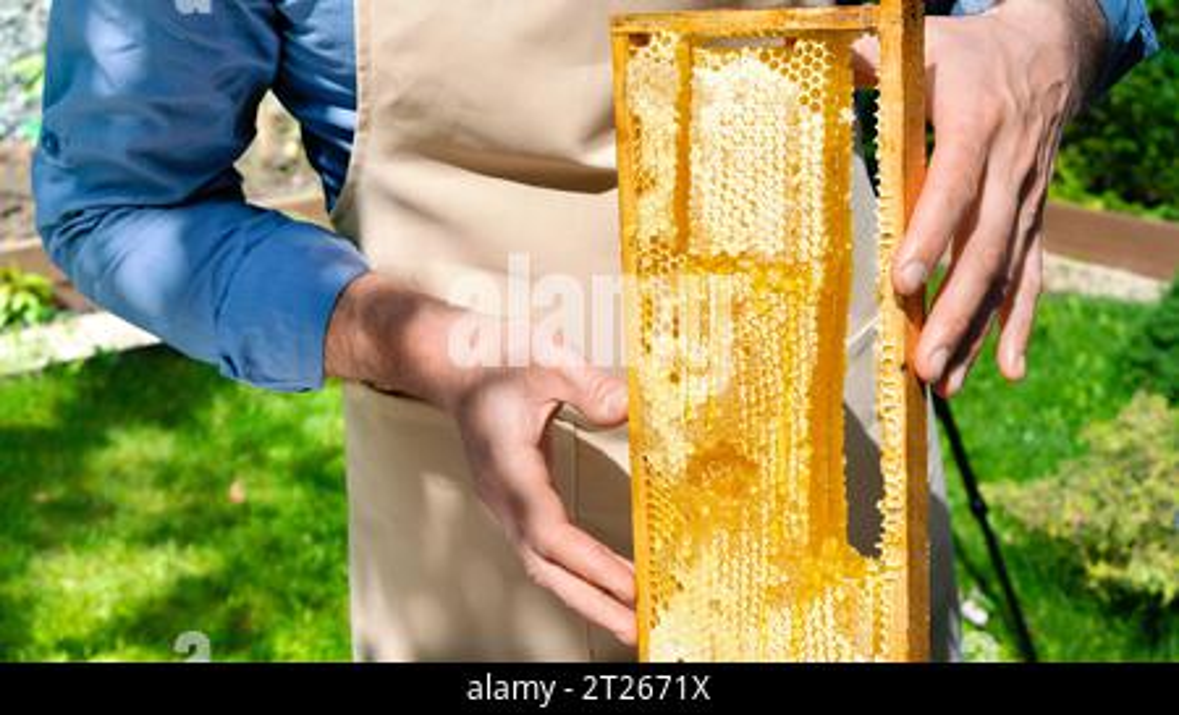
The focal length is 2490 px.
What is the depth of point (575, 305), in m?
1.756
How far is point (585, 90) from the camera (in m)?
1.703
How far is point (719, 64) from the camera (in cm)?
147.3
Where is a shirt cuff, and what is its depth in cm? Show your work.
Pixel: (284, 307)
Edges: (250, 383), (320, 229)
Size in pixels = sqrt((320 - 250)^2 + (383 - 229)^2) = 169 px
Physical size: about 11.5 cm
Distance = focal length * physical size / size in pixels = 2490 * 11.5 / 169 = 169.4 cm
